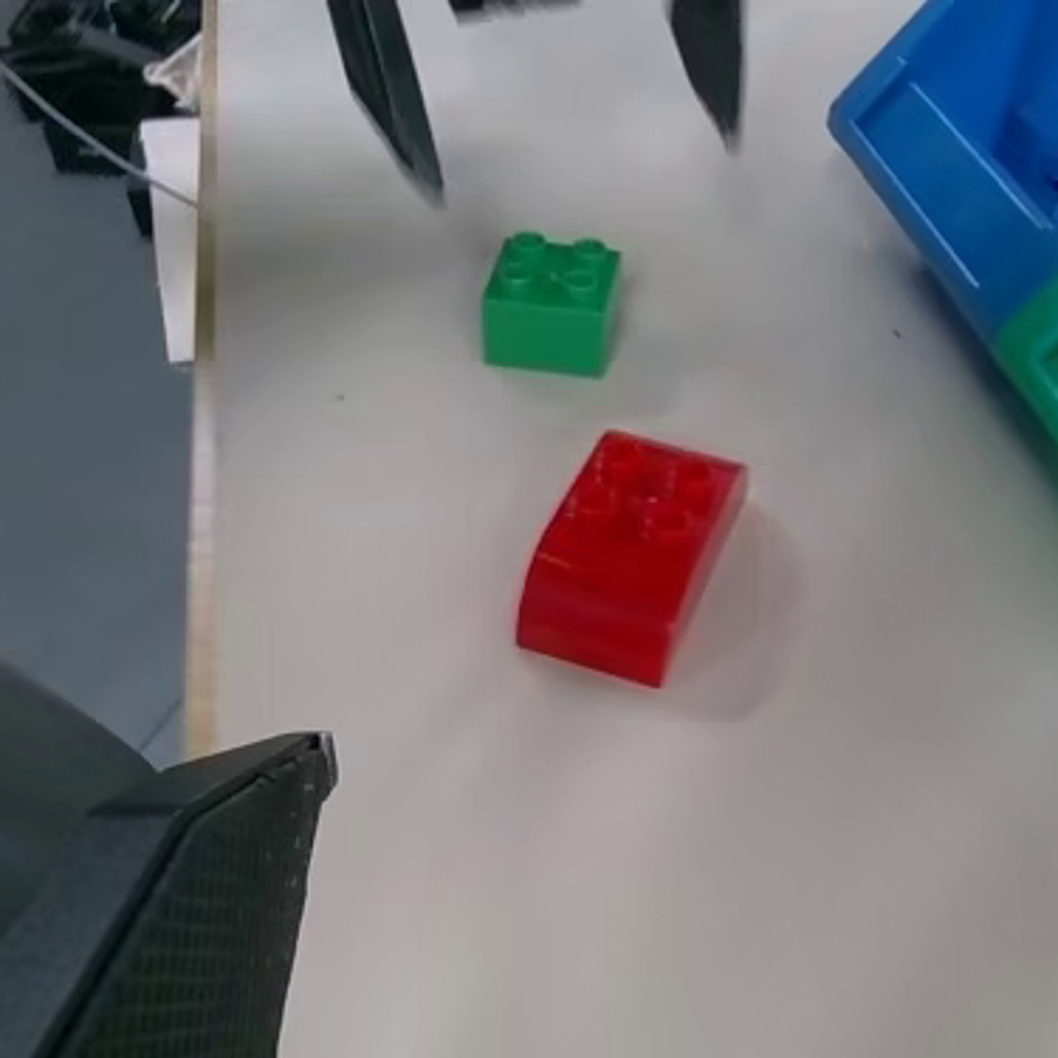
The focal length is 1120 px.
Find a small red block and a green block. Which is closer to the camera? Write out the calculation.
Small red block: pixel (622, 562), depth ≈ 21.2 cm
Green block: pixel (554, 294), depth ≈ 27.3 cm
Compare the depths: 21.2 < 27.3
Closer to the camera: small red block
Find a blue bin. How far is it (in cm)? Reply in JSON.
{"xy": [1011, 125], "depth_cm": 32.9}
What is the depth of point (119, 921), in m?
0.063
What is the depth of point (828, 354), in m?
0.302
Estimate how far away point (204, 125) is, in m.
0.353
